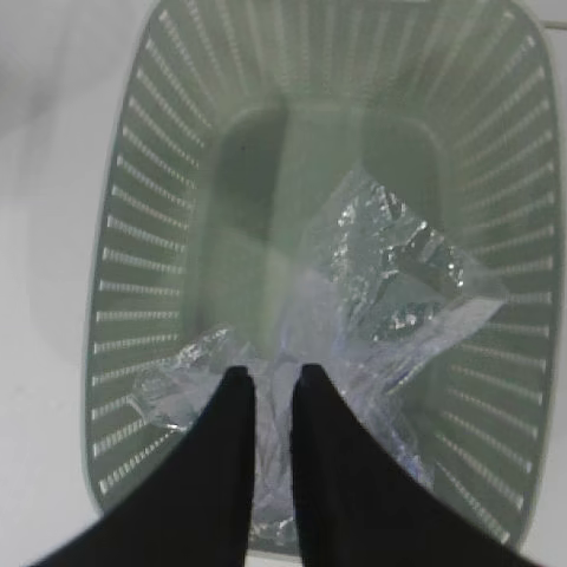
Distance from the claw tips to the plastic sheet seen at (404, 284) is estimated at 16.7 centimetres.
The lateral correction needed for the basket seen at (132, 236) is to the left.
Along where the gripper points, the separation between its tips and the basket seen at (132, 236) is 12.1 centimetres.
